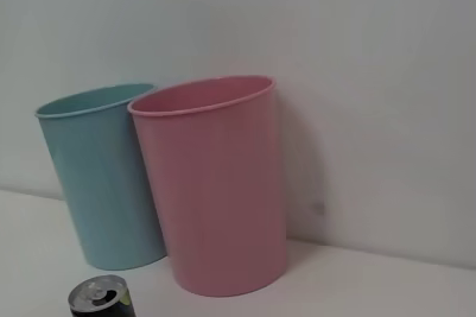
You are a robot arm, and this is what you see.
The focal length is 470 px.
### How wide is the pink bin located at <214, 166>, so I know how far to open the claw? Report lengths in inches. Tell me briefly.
The pink bin located at <214, 166>: about 5.8 inches.

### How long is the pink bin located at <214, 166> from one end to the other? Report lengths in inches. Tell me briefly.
About 10.2 inches.

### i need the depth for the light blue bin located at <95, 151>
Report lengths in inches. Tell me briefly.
22.0 inches from the camera.

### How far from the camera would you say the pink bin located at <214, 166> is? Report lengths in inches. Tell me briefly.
About 18.4 inches.

